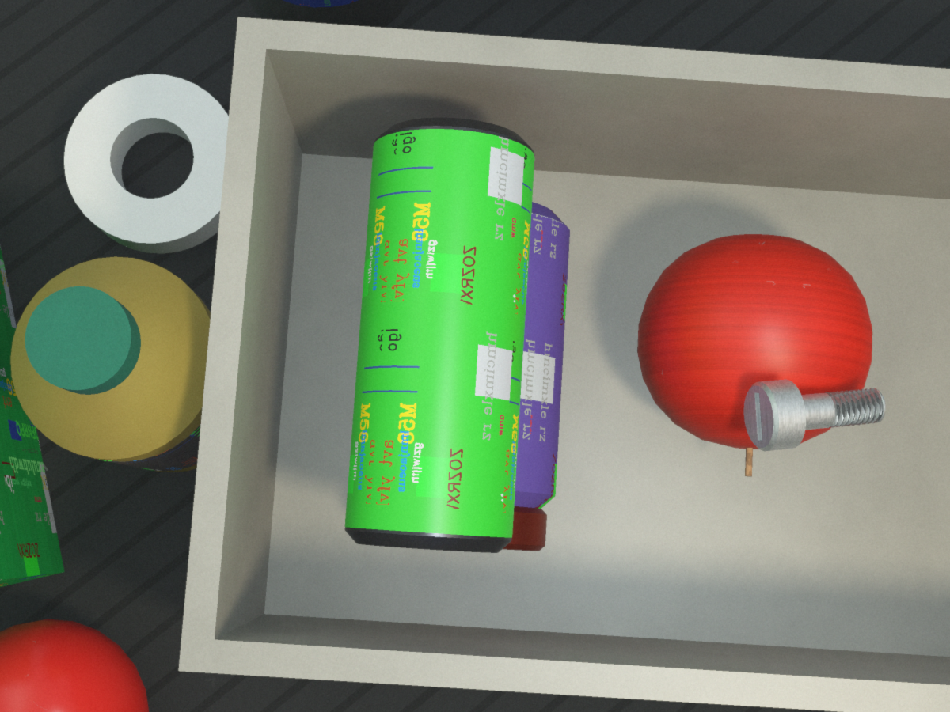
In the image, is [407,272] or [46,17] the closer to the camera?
[407,272]

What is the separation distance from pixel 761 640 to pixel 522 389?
14.5cm

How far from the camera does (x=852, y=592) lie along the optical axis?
51.4cm

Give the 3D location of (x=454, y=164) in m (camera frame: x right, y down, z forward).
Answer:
(-0.006, -0.059, 0.410)

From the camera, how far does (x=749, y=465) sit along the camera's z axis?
476mm

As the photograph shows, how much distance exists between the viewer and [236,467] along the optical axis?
41.0 centimetres

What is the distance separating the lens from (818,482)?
51.9 centimetres

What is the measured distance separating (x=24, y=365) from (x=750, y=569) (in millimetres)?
278

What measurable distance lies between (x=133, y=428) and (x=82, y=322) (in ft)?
0.143

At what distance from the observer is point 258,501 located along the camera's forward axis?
46.7cm

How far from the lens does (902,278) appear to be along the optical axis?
53.1 cm

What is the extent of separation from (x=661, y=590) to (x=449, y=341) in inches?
6.49

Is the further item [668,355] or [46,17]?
[46,17]

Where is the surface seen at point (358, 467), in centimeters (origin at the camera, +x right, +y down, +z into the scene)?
(-3.6, 3.4, 41.1)

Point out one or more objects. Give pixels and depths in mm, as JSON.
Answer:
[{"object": "can", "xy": [441, 338], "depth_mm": 403}]

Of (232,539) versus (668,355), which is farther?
(668,355)

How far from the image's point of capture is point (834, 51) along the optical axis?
0.545 metres

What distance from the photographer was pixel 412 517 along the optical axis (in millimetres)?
396
